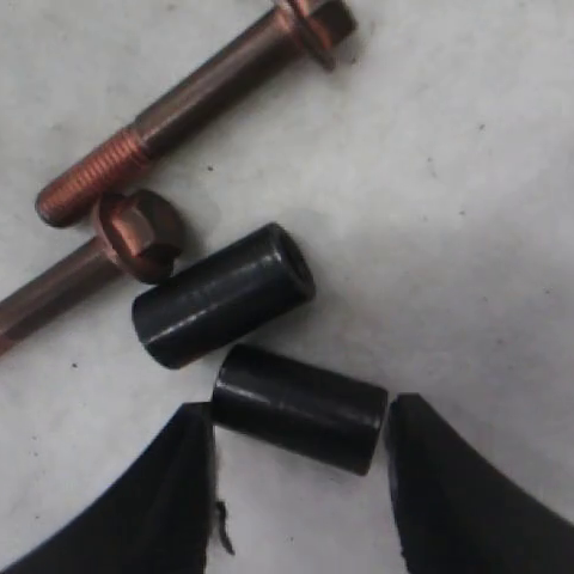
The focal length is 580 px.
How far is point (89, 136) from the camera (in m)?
0.123
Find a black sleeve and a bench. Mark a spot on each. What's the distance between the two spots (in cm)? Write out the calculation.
Black sleeve: pixel (297, 408), depth ≈ 11.8 cm
Bench: pixel (533, 179), depth ≈ 11.7 cm
Gap in the image plane ≈ 6.5 cm
Depth gap = 11.8 - 11.7 = 0.1 cm
Distance = sqrt(gap in the image plane^2 + depth gap^2) = sqrt(6.5^2 + 0.1^2) = 6.5 cm
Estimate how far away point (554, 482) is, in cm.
13.2
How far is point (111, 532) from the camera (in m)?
0.075
